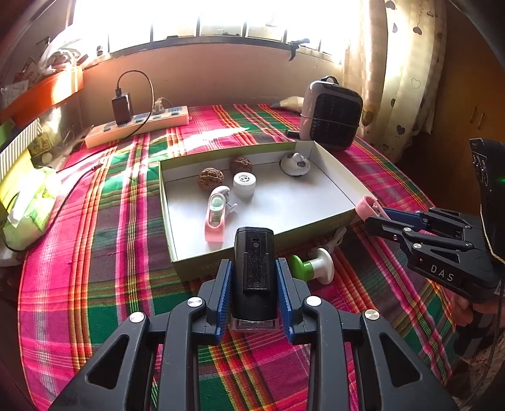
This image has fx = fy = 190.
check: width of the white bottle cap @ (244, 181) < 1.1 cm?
No.

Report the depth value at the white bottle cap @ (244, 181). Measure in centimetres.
It's about 22.4 cm away.

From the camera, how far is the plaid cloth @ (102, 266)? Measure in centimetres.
Roughly 15.2 cm from the viewpoint.

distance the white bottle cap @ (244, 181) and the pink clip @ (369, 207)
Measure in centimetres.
That's roughly 14.0 cm.

